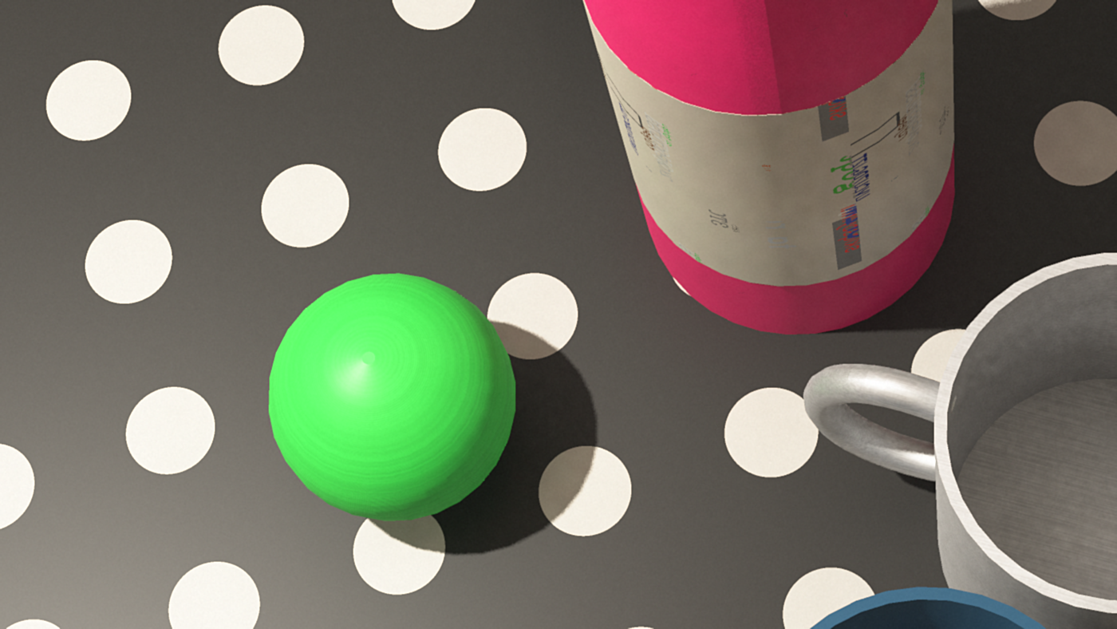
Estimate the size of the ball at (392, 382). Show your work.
Physical span: about 6.5 cm
Opposite edges: (392, 274), (392, 520)
Span in the image = 520 - 274 = 246 px
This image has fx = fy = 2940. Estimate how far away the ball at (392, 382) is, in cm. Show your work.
Distance = focal length * physical span / span in the image = 2940 * 6.5 / 246 = 77.7 cm
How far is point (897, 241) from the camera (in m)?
0.780
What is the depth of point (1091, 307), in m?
0.745
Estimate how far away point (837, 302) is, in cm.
79.9
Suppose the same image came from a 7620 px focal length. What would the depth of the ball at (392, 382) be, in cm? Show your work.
Distance = focal length * physical span / span in the image = 7620 * 6.5 / 246 = 201.3 cm
